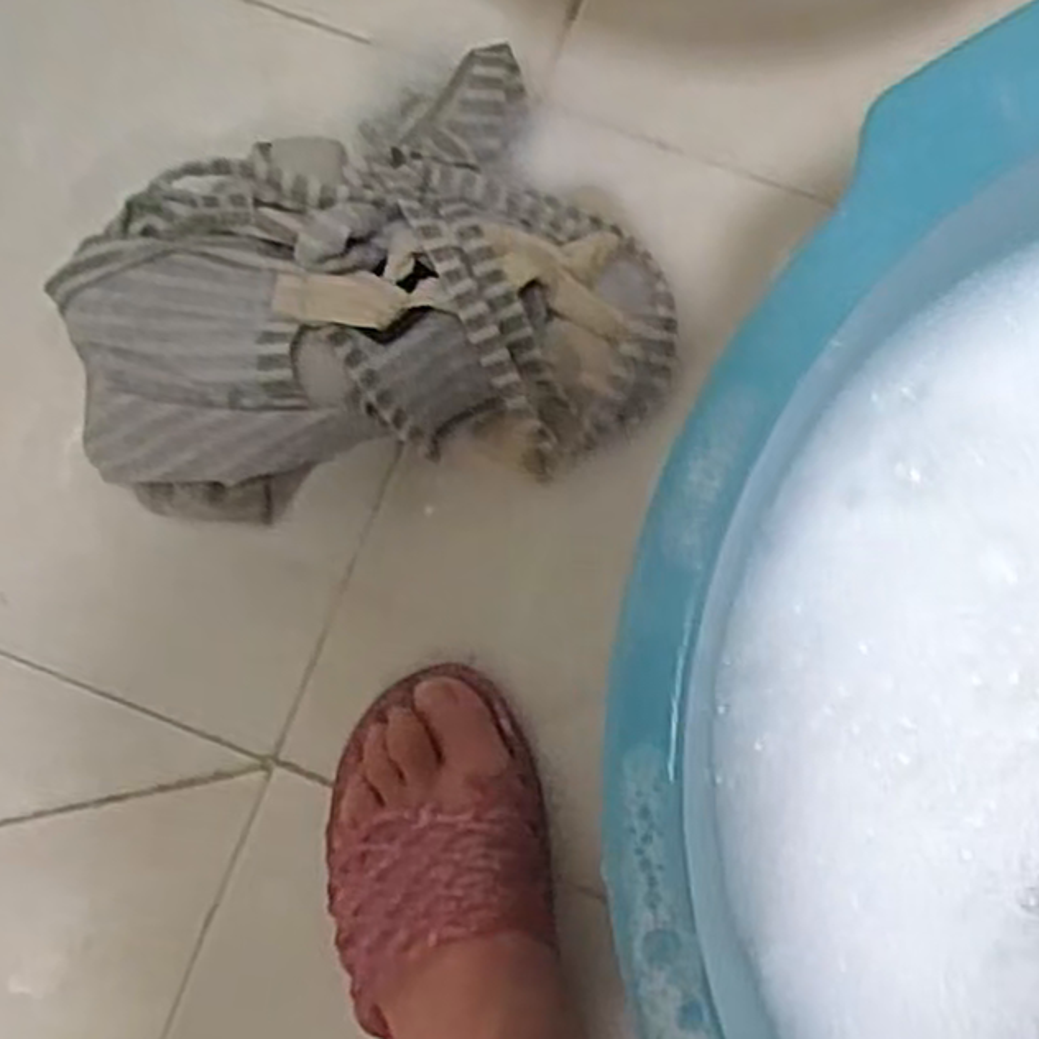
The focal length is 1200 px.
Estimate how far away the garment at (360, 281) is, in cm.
46.8
